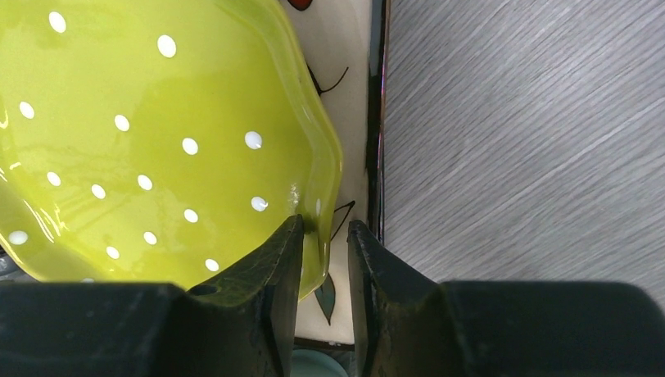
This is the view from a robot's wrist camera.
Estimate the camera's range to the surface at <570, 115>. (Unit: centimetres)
14.5 centimetres or so.
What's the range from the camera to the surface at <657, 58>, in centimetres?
13.0 centimetres or so.
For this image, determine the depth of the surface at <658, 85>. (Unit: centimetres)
Depth: 13.4 centimetres.
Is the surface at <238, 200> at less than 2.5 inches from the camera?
no
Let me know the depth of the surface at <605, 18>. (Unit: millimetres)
The depth is 129 millimetres.
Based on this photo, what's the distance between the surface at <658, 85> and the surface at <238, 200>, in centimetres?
About 17.2 centimetres, straight-line.
